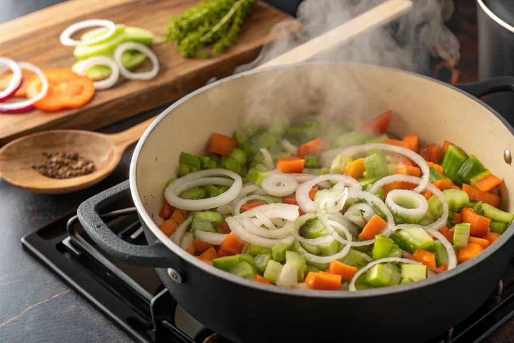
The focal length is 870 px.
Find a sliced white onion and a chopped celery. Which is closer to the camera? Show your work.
Sliced white onion: pixel (397, 150), depth ≈ 70.3 cm
Chopped celery: pixel (413, 239), depth ≈ 60.1 cm
Depths: 60.1 < 70.3
Closer to the camera: chopped celery
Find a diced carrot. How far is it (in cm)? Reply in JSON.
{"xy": [323, 280], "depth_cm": 56.7}
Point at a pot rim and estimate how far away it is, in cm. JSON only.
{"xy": [327, 293], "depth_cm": 50.3}
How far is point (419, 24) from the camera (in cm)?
89.4
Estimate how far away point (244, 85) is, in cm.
71.1
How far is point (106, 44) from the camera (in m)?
0.88
